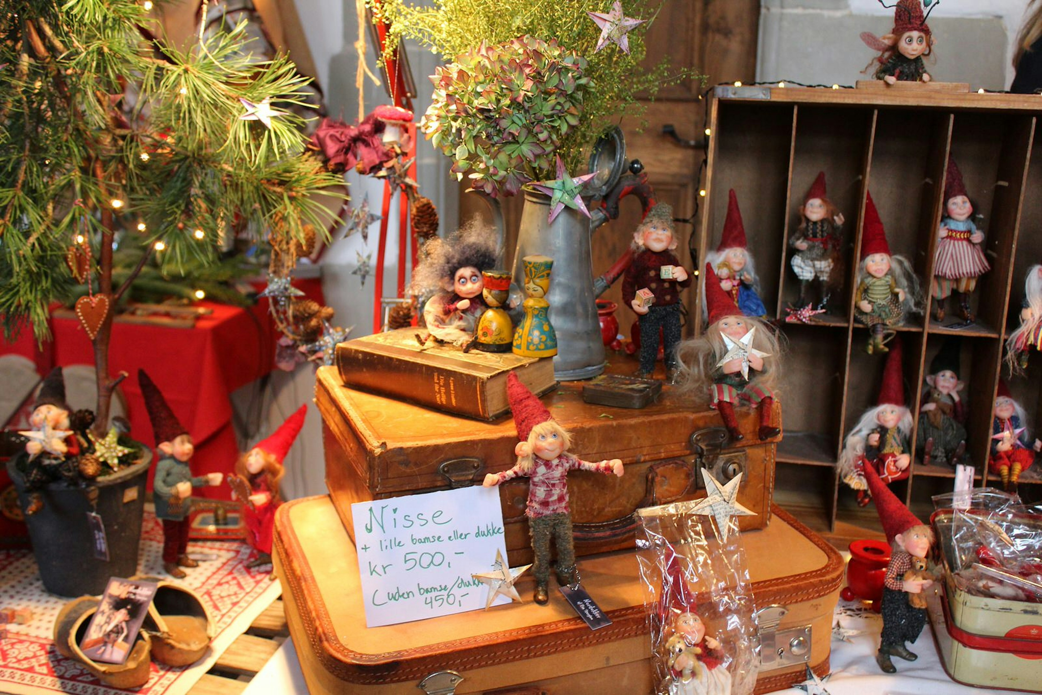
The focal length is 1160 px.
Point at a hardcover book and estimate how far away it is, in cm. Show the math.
Location: (439, 372)
Opposite edges: (337, 359), (551, 387)
Size in pixels = √((551 − 337)² + (387 − 359)²) = 216 px
Physical size ≈ 20.6 cm
Depth = focal length × physical size ÷ size in pixels = 1160 × 20.6 ÷ 216 = 110.6 cm
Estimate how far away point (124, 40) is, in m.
1.188
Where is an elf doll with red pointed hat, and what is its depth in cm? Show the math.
Location: (545, 485)
Opposite edges: (516, 374), (545, 603)
Size in pixels = √((545 − 516)² + (603 − 374)²) = 231 px
Physical size ≈ 20.3 cm
Depth = focal length × physical size ÷ size in pixels = 1160 × 20.3 ÷ 231 = 101.9 cm
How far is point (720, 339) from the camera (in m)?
1.087
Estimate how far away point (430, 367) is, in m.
1.088
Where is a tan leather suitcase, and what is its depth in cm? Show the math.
Location: (483, 448)
Opposite edges: (324, 445), (771, 470)
Size in pixels = √((771 − 324)² + (470 − 445)²) = 448 px
Physical size ≈ 42.1 cm
Depth = focal length × physical size ÷ size in pixels = 1160 × 42.1 ÷ 448 = 109.0 cm
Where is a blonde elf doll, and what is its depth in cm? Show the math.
Location: (733, 362)
Opposite edges: (705, 264), (762, 439)
Size in pixels = √((762 − 705)² + (439 − 264)²) = 184 px
Physical size ≈ 17.4 cm
Depth = focal length × physical size ÷ size in pixels = 1160 × 17.4 ÷ 184 = 109.7 cm
